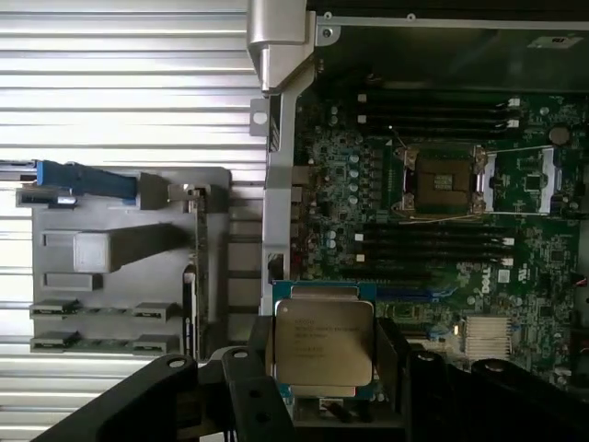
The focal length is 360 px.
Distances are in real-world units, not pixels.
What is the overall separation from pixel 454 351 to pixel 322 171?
0.763ft

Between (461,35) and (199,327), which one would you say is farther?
(199,327)

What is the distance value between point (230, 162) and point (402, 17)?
0.747 feet

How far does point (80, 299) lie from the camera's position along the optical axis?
0.398m

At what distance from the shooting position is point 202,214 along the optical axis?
335mm

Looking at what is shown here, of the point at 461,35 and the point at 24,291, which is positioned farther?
the point at 24,291

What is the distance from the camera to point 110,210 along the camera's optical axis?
0.391 m

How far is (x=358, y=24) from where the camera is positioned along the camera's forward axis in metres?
0.219

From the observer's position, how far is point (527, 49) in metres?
0.266

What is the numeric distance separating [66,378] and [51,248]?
0.497 feet

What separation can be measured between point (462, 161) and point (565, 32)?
155 millimetres

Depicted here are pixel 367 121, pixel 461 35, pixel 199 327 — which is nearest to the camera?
pixel 461 35

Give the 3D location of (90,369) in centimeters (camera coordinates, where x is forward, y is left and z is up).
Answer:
(40.6, 23.0, -16.3)

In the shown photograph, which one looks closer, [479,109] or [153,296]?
[479,109]

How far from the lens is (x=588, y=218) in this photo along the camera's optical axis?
0.357 metres

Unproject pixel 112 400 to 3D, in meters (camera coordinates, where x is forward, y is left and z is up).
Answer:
(0.078, 0.040, -0.038)

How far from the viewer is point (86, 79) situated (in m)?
0.392

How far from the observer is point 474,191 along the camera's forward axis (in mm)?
368

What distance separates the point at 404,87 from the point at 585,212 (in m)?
0.226

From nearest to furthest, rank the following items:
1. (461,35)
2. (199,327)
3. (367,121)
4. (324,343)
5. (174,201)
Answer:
(324,343) < (461,35) < (199,327) < (367,121) < (174,201)

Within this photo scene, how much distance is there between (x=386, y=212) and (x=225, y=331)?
217mm

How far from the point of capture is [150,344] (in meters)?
0.377

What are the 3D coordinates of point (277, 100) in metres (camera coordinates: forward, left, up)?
(0.237, 0.011, 0.081)
